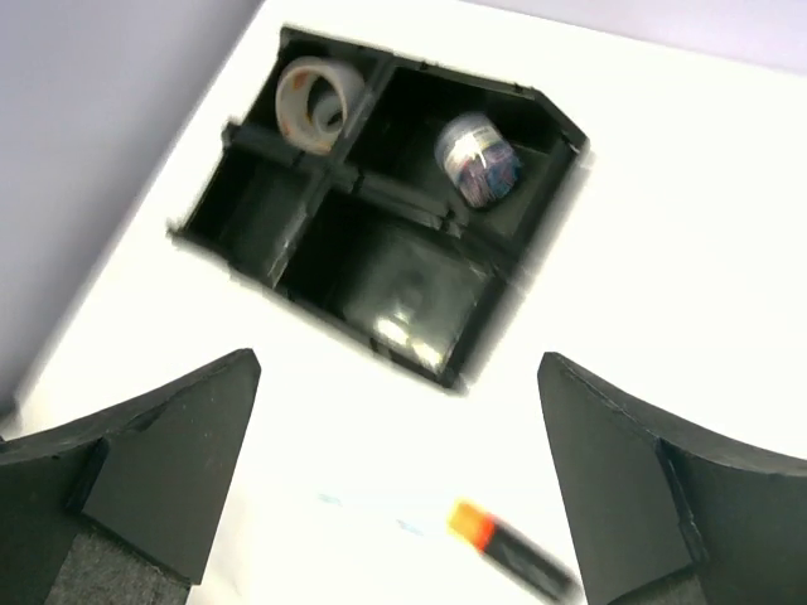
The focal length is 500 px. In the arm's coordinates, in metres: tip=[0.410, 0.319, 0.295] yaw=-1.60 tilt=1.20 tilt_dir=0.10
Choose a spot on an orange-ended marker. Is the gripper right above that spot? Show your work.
Orange-ended marker: pixel (517, 557)
Spot straight below the gripper: (523, 420)
Offset right in the picture ≈ -0.008 m
Offset up in the picture ≈ -0.098 m
Picture right, in the arm's axes = (cos(yaw), sin(yaw)) = (cos(-1.60), sin(-1.60)) = (-0.029, -1.000)
Picture up, in the arm's axes = (-sin(yaw), cos(yaw)) = (1.000, -0.029)
Move = offset right × picture right + offset up × picture up = -0.008 × (-0.029, -1.000) + (-0.098) × (1.000, -0.029) = (-0.098, 0.011) m
Target = tip + move = (0.410, 0.319) + (-0.098, 0.011) = (0.312, 0.330) m
Distance to move = √((-0.098)² + 0.011²) = 0.099 m
Lined up (within 0.02 m)? 0.099 ≥ 0.02, so no
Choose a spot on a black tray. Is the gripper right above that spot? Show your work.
Black tray: pixel (359, 232)
Spot straight below the gripper: (523, 420)
Offset right in the picture ≈ -0.146 m
Offset up in the picture ≈ 0.184 m
Picture right, in the arm's axes = (cos(yaw), sin(yaw)) = (cos(-1.60), sin(-1.60)) = (-0.029, -1.000)
Picture up, in the arm's axes = (-sin(yaw), cos(yaw)) = (1.000, -0.029)
Move = offset right × picture right + offset up × picture up = -0.146 × (-0.029, -1.000) + 0.184 × (1.000, -0.029) = (0.188, 0.141) m
Target = tip + move = (0.410, 0.319) + (0.188, 0.141) = (0.598, 0.460) m
Distance to move = √(0.188² + 0.141²) = 0.235 m
Lined up (within 0.02 m)? 0.235 ≥ 0.02, so no
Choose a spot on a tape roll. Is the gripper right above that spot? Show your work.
Tape roll: pixel (312, 110)
Spot straight below the gripper: (523, 420)
Offset right in the picture ≈ -0.197 m
Offset up in the picture ≈ 0.324 m
Picture right, in the arm's axes = (cos(yaw), sin(yaw)) = (cos(-1.60), sin(-1.60)) = (-0.029, -1.000)
Picture up, in the arm's axes = (-sin(yaw), cos(yaw)) = (1.000, -0.029)
Move = offset right × picture right + offset up × picture up = -0.197 × (-0.029, -1.000) + 0.324 × (1.000, -0.029) = (0.330, 0.188) m
Target = tip + move = (0.410, 0.319) + (0.330, 0.188) = (0.740, 0.507) m
Distance to move = √(0.330² + 0.188²) = 0.380 m
Lined up (within 0.02 m)? 0.380 ≥ 0.02, so no
